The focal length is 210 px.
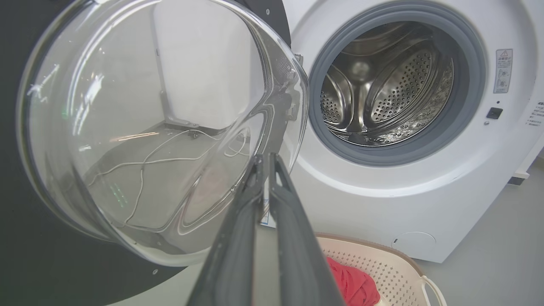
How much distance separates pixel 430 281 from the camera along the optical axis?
0.423 m

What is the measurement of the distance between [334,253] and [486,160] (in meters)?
0.406

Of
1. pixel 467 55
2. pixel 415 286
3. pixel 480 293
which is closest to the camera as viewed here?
pixel 467 55

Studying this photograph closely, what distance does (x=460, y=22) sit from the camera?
343mm

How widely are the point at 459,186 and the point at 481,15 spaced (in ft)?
1.169

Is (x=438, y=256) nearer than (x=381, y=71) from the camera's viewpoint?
Yes

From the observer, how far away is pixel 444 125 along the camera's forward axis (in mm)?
446

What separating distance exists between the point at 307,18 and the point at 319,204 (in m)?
0.459

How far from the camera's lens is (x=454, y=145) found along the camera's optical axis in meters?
0.448

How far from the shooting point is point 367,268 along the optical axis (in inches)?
21.01

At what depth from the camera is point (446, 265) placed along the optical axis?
0.627 metres

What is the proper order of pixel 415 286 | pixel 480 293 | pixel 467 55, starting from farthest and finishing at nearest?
pixel 480 293
pixel 415 286
pixel 467 55

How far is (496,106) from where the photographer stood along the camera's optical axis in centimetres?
39.3

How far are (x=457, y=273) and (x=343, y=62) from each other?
77.8 cm

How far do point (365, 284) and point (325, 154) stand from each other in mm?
330

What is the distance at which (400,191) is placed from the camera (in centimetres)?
52.1

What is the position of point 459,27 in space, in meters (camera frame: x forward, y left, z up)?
(0.348, -0.334, 0.213)

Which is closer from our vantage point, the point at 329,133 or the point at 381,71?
the point at 329,133

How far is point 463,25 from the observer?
344 millimetres

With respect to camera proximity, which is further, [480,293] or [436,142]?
[480,293]

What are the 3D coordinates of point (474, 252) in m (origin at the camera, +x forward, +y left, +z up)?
(0.672, -0.698, -0.357)

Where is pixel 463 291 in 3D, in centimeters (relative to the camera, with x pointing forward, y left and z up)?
(55.9, -55.2, -41.2)

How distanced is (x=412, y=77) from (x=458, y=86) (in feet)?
1.190
